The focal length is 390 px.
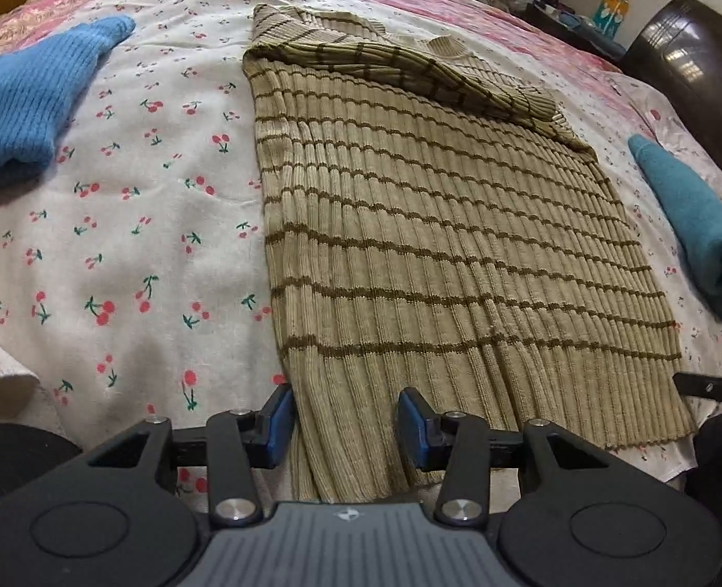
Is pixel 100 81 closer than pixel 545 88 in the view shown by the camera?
Yes

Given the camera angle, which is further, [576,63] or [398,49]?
[576,63]

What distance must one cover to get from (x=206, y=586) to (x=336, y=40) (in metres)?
0.369

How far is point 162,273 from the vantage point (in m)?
0.154

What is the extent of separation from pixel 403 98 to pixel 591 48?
158.8cm

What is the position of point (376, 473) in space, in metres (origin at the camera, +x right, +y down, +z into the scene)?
(0.006, 0.071, 0.140)

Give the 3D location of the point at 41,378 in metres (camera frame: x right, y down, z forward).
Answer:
(-0.142, 0.037, 0.123)

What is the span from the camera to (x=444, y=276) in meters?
0.202

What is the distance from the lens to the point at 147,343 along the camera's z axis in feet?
0.448

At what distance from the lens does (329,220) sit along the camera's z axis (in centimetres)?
19.1

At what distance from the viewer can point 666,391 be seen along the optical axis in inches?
8.34

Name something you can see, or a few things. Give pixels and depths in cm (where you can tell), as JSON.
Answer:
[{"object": "dark headboard", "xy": [695, 66]}, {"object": "blue knit garment", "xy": [8, 102]}, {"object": "cherry-print sheet", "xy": [148, 215], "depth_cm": 16.8}]

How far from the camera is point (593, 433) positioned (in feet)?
0.575

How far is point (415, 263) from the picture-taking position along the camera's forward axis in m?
0.198

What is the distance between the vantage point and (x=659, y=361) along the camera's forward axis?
0.733ft

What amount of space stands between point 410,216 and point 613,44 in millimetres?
1767

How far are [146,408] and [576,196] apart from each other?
349mm

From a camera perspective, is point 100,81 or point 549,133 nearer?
point 100,81
